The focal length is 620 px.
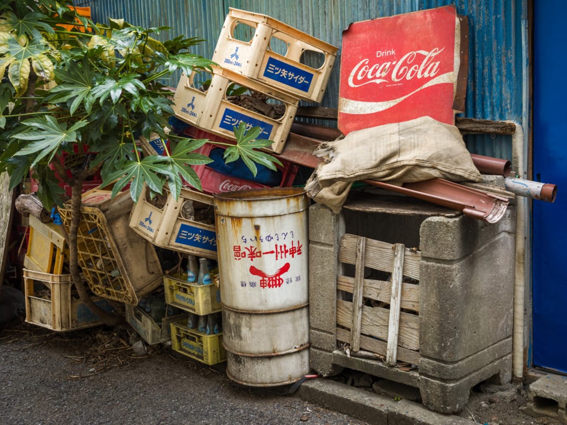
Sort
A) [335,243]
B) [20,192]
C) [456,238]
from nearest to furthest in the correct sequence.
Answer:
[456,238], [335,243], [20,192]

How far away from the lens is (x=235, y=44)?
204 inches

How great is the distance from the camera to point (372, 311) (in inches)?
183

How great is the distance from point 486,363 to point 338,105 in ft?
7.92

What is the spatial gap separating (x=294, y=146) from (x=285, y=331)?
1.60 metres

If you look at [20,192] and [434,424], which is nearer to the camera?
[434,424]

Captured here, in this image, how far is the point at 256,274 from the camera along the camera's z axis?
4898 millimetres

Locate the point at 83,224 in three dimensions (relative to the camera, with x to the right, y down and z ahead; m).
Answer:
(-1.95, 0.11, 6.05)

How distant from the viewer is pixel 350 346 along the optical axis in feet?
15.8

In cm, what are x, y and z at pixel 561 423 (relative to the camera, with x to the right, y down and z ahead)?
(189, 143, 417)

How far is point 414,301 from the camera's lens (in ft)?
14.4

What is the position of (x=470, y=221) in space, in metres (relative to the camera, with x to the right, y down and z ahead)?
(1.27, 0.06, 4.17)

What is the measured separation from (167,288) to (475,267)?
2.85m

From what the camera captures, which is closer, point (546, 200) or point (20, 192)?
point (546, 200)

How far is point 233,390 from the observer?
5.30m

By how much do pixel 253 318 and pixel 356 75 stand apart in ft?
7.21

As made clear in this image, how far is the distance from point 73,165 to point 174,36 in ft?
6.94

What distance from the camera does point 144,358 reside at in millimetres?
6199

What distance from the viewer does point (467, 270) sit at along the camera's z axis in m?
4.18

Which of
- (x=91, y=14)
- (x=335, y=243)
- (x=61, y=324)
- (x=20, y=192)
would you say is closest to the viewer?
(x=335, y=243)

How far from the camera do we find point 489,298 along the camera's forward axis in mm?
4414

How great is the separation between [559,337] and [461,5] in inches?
104

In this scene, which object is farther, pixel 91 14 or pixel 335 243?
pixel 91 14
